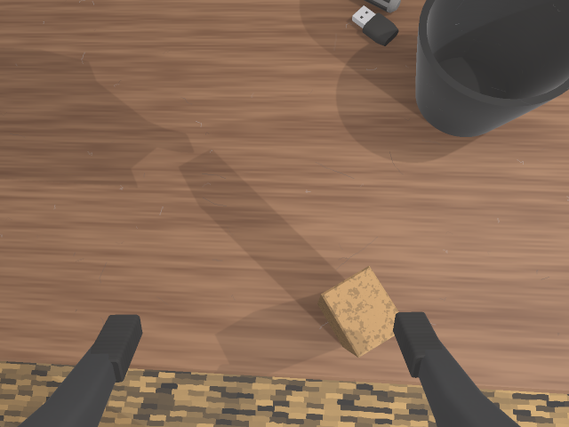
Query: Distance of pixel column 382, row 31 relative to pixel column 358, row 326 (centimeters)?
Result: 20.9 cm
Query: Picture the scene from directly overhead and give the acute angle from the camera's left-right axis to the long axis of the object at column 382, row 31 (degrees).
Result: 45 deg
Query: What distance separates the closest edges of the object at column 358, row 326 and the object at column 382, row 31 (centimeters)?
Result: 16.5 cm
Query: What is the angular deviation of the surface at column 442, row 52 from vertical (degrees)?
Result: 13 deg
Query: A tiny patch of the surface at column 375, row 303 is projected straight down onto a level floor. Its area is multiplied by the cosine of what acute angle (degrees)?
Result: 0 deg
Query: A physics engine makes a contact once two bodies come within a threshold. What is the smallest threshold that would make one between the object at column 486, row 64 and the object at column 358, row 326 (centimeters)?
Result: 10.3 cm
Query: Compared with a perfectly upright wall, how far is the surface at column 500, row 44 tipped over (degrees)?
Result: 13 deg
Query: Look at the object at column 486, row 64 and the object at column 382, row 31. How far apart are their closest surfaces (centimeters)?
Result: 2.9 cm
